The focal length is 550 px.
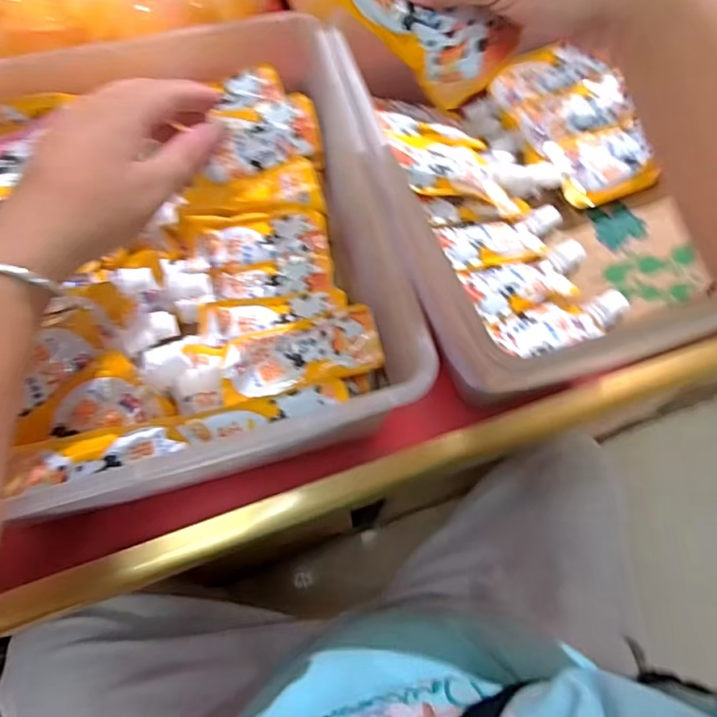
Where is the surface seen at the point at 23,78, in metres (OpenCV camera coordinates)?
(-0.227, -0.192, 0.344)

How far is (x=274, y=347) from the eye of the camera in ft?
1.099

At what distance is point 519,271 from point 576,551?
0.994 ft

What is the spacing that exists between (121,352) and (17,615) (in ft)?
0.518

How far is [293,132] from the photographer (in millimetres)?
391

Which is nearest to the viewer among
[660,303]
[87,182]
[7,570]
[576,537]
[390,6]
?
[87,182]

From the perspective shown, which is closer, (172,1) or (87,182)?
(87,182)

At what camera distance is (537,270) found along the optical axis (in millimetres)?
408

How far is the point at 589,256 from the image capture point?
0.422m

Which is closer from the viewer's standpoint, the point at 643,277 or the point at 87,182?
the point at 87,182

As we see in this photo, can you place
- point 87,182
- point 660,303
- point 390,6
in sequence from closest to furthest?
point 87,182 < point 390,6 < point 660,303

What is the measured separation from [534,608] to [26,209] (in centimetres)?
51.2

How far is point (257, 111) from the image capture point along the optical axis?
389mm

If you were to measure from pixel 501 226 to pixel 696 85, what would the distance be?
20.8 centimetres

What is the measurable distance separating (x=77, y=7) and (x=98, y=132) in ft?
0.689

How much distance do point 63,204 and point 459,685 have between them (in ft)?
1.003

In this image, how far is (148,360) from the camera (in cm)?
36.5

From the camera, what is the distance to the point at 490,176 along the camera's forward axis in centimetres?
41.9

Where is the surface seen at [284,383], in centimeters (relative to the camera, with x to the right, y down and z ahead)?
(-4.4, 1.1, 33.0)

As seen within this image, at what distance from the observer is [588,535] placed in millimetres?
567

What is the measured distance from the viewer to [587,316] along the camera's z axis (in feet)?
1.287

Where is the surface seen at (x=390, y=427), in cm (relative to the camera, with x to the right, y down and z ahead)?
(2.2, 4.5, 40.0)

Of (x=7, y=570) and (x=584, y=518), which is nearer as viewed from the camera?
(x=7, y=570)
